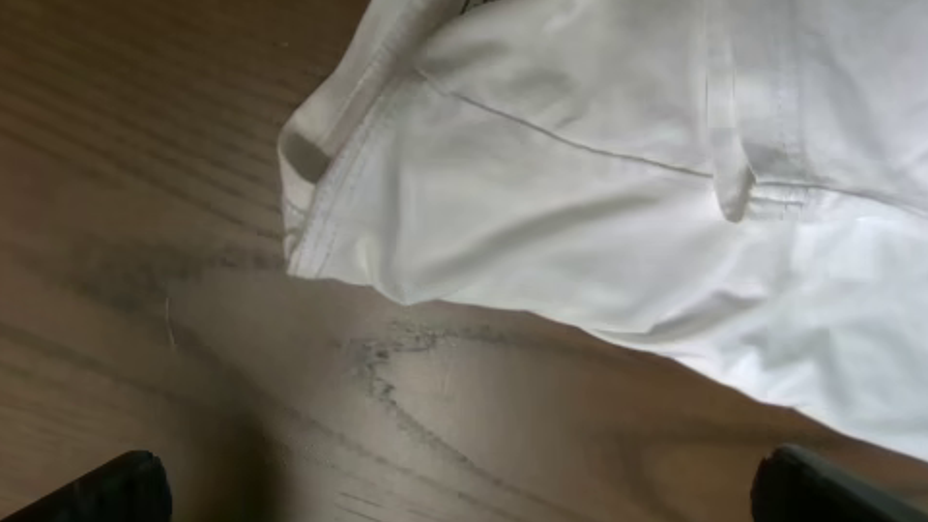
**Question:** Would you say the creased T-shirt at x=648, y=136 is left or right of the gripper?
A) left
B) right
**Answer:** B

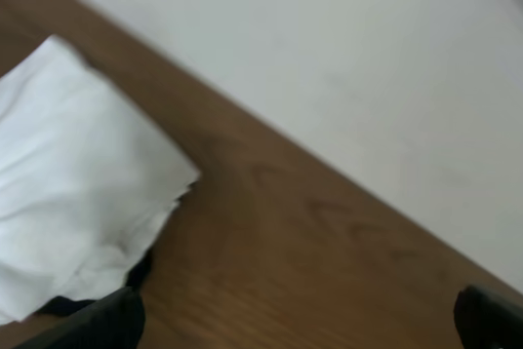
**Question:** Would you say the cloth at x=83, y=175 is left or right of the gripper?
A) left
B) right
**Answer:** A

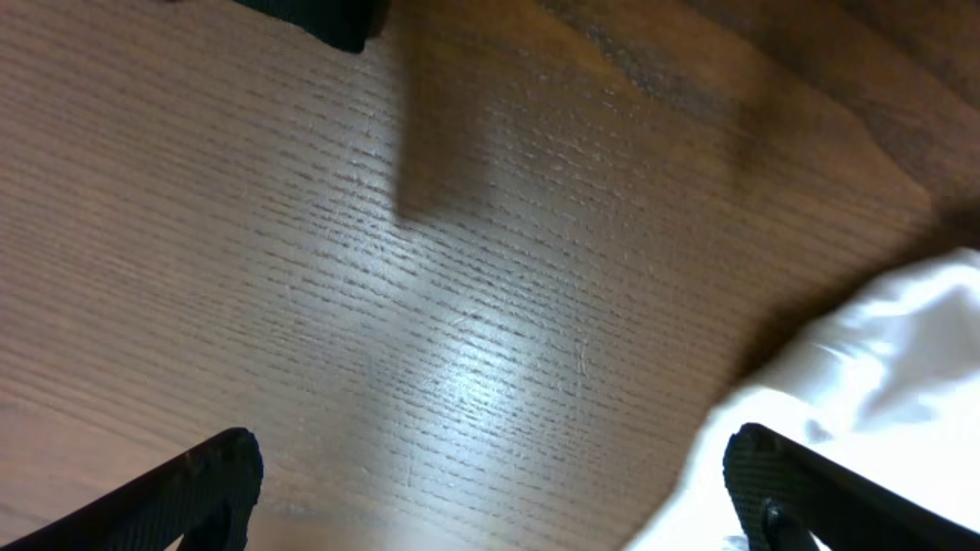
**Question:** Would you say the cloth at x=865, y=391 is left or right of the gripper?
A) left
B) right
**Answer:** B

